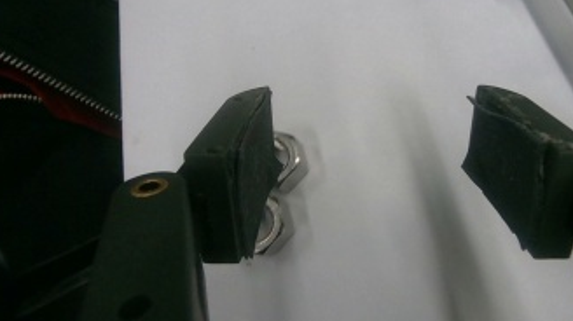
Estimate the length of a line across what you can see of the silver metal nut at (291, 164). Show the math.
True size ≈ 2.1 cm
Edges: (290, 134), (293, 188)
Apparent size = √((293 - 290)² + (188 - 134)²) = 54 px
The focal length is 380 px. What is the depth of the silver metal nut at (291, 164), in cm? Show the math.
Depth = focal length · true size / apparent size = 380 · 2.1 / 54 = 14.8 cm
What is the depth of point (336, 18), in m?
0.172
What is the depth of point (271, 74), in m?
0.168
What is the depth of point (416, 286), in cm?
12.7
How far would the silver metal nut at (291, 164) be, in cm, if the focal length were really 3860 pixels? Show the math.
Depth = focal length · true size / apparent size = 3860 · 2.1 / 54 = 150.1 cm
